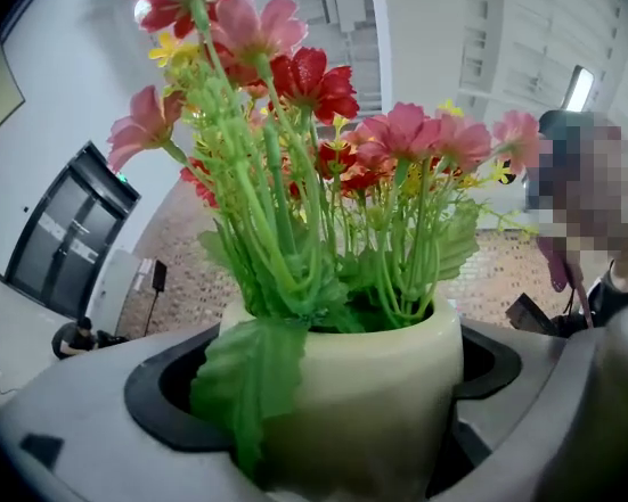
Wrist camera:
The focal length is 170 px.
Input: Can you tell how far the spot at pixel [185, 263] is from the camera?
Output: around 2.33 meters
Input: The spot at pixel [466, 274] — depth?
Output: around 1.26 meters
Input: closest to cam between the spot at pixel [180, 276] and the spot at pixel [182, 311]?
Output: the spot at pixel [182, 311]
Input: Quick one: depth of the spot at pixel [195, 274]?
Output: around 2.16 meters
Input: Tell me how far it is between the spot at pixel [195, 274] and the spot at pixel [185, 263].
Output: around 0.38 meters
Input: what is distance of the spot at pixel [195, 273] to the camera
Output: around 2.17 meters
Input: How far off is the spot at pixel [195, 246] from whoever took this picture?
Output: around 2.45 meters
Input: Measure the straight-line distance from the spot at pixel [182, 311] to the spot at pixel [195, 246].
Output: around 1.00 meters
